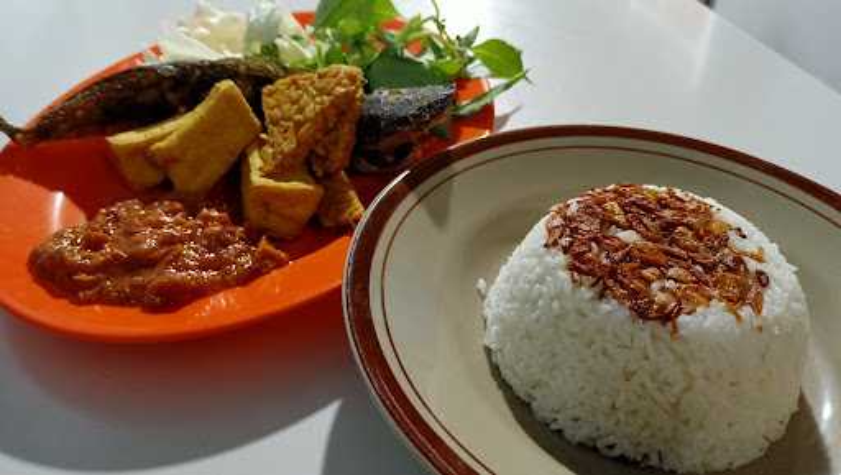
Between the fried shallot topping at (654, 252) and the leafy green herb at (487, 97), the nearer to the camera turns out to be the fried shallot topping.
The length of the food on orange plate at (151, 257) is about 89mm.
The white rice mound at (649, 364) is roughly 100mm across.
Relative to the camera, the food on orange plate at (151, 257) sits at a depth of 407mm.
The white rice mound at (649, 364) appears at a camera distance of 354mm.
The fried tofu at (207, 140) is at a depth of 449mm.
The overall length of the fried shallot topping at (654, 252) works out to 74mm.
